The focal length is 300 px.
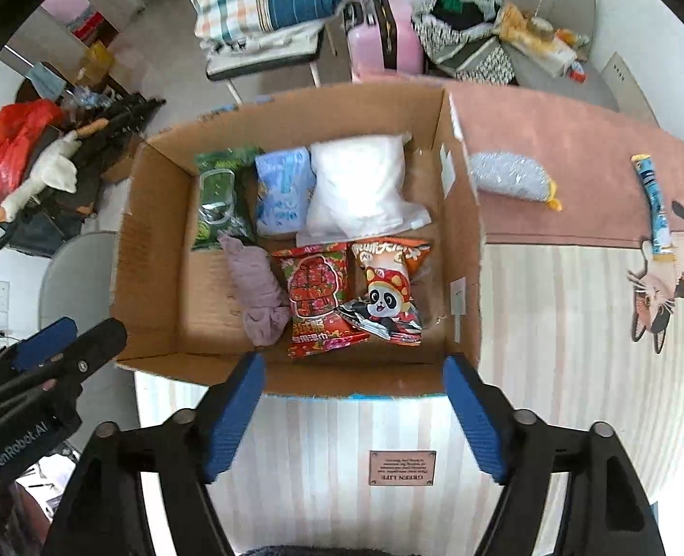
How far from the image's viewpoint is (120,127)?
3.939 ft

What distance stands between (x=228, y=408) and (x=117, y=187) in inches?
76.71

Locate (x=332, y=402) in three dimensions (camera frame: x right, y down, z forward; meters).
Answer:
(-0.011, 0.136, 0.304)

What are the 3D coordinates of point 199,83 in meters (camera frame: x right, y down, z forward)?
(-0.896, -1.202, 1.395)

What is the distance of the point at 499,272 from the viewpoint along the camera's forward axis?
0.993 ft

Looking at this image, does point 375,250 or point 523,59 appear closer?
point 375,250

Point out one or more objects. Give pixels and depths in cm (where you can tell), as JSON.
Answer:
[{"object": "silvery pouch", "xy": [509, 174], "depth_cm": 28.6}, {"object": "table mat", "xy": [572, 337], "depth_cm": 27.6}, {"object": "blue stick sachet", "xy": [654, 201]}]

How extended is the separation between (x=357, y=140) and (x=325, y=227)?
0.092m

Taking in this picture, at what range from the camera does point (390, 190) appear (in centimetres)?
25.3

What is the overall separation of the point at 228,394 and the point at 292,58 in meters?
1.047

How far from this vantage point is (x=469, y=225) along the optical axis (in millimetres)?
197

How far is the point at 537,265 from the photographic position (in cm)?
29.5

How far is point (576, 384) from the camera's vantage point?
0.872 feet

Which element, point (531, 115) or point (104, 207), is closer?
point (531, 115)

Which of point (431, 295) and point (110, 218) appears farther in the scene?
point (110, 218)

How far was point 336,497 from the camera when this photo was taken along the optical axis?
288mm

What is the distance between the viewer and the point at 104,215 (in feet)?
4.434

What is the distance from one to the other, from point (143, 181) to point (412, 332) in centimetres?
33.4
